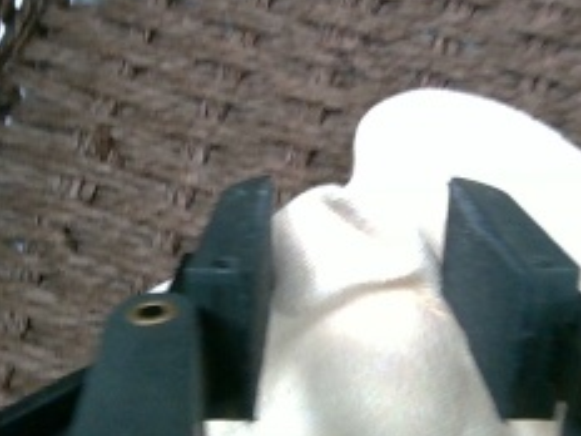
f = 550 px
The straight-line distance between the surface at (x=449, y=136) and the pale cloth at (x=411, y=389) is 5.0 centimeters.
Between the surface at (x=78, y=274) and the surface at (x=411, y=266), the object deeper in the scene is the surface at (x=78, y=274).
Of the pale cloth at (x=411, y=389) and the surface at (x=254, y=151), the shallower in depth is the pale cloth at (x=411, y=389).
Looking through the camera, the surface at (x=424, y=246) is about 10.2 centimeters away.
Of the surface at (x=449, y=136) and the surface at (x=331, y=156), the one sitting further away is the surface at (x=331, y=156).
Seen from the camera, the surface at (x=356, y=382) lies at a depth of 9.4 centimeters.
